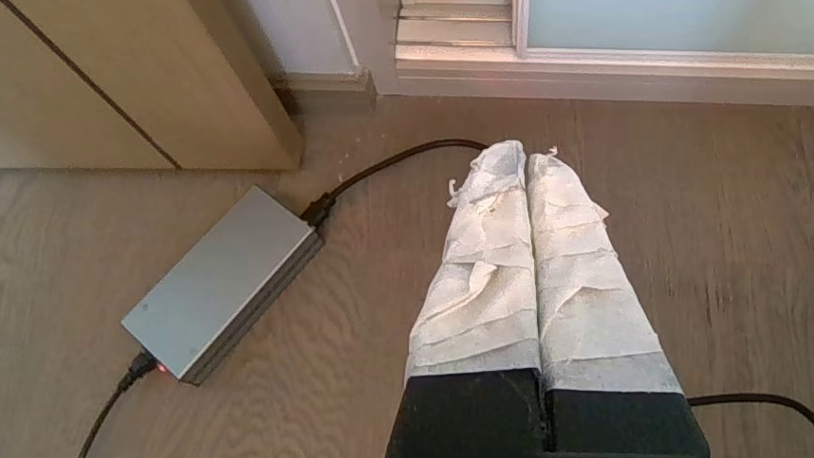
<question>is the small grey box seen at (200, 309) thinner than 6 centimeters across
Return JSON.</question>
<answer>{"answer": false}</answer>
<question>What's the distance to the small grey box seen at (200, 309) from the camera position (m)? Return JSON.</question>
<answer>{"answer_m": 0.676}</answer>
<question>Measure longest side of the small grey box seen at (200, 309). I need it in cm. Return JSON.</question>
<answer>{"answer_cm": 20.7}</answer>
